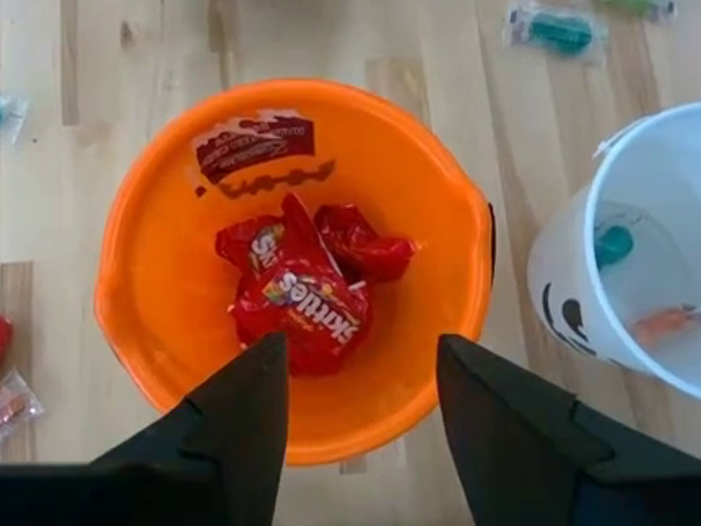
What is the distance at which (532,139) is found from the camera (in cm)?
38.2

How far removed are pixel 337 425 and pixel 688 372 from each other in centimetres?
21.3

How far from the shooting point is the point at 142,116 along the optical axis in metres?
0.364

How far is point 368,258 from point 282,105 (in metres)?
0.104

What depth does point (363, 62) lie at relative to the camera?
1.253 feet

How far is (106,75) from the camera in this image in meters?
0.367

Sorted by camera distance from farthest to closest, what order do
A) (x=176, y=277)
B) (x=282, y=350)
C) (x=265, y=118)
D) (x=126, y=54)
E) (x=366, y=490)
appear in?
(x=126, y=54)
(x=366, y=490)
(x=176, y=277)
(x=265, y=118)
(x=282, y=350)

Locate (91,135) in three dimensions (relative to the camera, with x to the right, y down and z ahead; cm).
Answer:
(-18.3, -9.0, 36.0)

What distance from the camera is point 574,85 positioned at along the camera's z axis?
390 mm

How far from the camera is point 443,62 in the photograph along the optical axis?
0.386 metres

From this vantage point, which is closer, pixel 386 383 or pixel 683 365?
pixel 386 383

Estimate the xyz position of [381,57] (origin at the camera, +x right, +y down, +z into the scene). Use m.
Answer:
(0.022, -0.148, 0.383)

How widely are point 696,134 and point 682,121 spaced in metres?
0.021

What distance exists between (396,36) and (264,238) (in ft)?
0.609

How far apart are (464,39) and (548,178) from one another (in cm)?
11.8

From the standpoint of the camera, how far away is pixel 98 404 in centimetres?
33.4

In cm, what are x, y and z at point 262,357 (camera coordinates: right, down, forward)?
(-1.5, 1.6, 9.1)

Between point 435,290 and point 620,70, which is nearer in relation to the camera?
point 435,290

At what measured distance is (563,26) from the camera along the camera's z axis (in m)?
0.389

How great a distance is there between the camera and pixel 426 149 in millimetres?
235

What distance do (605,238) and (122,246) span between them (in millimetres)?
305

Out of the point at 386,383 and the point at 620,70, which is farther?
the point at 620,70

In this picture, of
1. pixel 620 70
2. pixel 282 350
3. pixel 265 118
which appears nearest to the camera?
pixel 282 350
